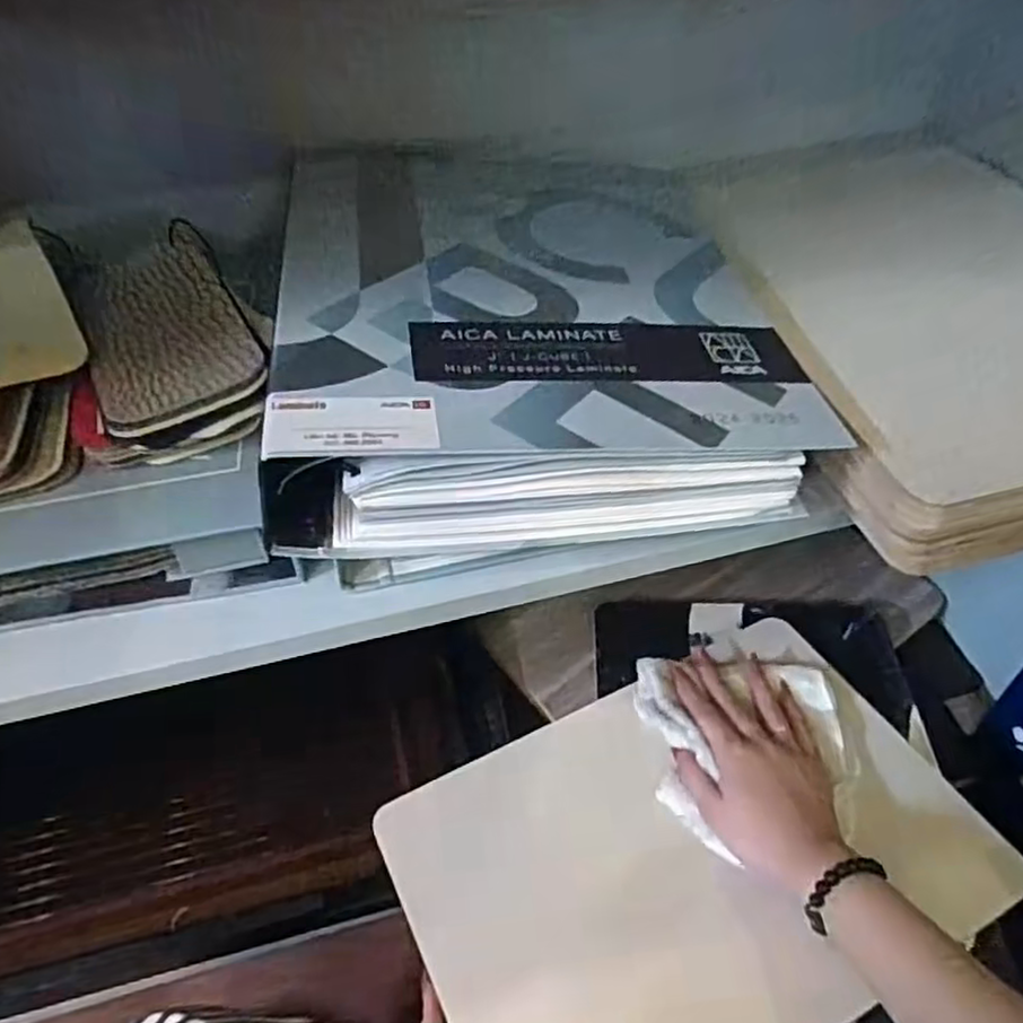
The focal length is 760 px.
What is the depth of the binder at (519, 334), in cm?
43.0
